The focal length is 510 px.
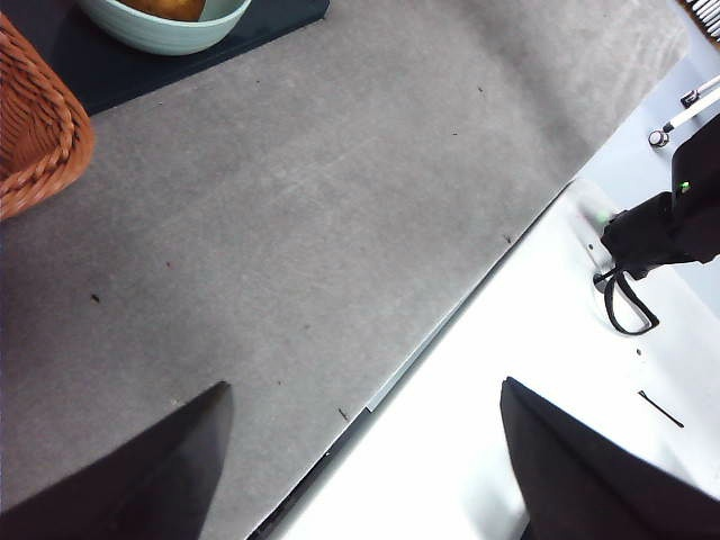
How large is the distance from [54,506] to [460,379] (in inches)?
12.71

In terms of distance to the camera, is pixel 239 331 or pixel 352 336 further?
pixel 352 336

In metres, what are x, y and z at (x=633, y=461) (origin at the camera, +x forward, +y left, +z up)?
(0.083, -0.043, -0.031)

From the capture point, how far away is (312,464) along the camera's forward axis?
303mm

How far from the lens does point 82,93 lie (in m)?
0.31

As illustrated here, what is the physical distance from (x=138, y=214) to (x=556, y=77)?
1.555ft

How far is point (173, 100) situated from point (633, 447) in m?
0.45

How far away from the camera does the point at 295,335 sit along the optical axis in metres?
0.33

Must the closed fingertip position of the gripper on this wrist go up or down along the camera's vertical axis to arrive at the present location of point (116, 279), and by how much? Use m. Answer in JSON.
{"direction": "up", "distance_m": 0.025}

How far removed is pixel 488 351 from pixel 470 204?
0.423 ft

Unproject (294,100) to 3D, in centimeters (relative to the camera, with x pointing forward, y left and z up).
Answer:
(39.2, 5.7, 13.0)

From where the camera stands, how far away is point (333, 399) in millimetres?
323

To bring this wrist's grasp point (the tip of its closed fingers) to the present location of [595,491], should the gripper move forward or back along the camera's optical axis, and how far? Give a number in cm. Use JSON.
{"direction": "back", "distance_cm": 4.4}

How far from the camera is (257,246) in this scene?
0.34 meters

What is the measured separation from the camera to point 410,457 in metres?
0.33

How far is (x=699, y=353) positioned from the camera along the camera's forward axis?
51.4 cm

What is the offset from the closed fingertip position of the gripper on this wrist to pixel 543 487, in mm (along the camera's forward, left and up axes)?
(-26, -32, -12)

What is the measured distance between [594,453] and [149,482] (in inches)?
2.89

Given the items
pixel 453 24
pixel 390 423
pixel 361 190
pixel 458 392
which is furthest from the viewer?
pixel 453 24

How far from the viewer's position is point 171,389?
283 millimetres

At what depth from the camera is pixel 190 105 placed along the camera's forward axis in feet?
1.15

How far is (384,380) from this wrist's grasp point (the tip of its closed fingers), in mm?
224

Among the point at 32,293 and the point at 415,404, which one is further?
the point at 415,404

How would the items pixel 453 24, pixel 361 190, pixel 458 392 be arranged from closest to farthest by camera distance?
pixel 458 392 → pixel 361 190 → pixel 453 24

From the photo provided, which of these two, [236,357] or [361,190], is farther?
[361,190]

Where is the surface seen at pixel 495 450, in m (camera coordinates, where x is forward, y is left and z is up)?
(0.364, -0.090, -0.128)

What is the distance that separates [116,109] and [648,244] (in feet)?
1.44
